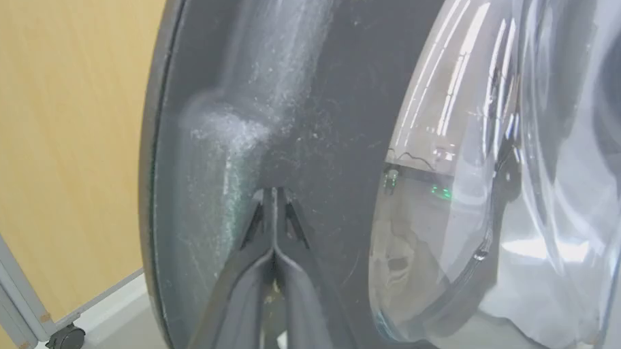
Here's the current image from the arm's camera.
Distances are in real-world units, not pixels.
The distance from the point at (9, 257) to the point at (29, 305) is 120 millimetres.
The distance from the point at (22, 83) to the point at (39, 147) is 120 millimetres.
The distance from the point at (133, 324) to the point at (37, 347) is 206 millimetres.
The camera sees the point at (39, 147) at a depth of 584 millimetres.
